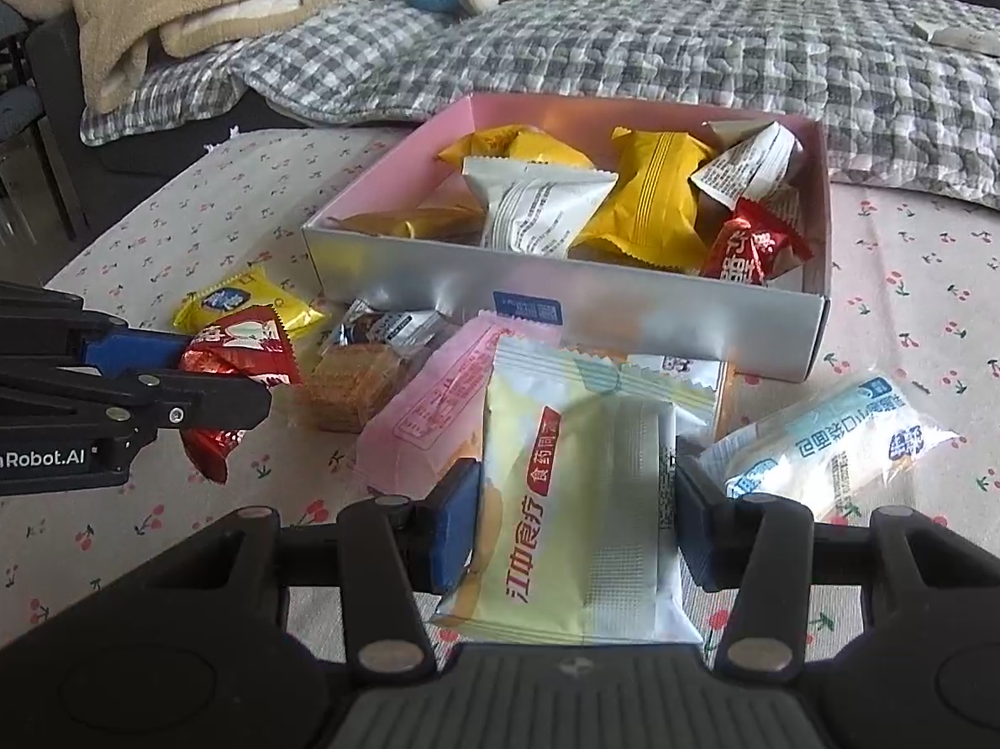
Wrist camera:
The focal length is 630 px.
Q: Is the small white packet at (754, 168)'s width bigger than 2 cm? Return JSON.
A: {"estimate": true}
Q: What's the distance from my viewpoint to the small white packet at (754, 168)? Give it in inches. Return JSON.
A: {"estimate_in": 12.6}
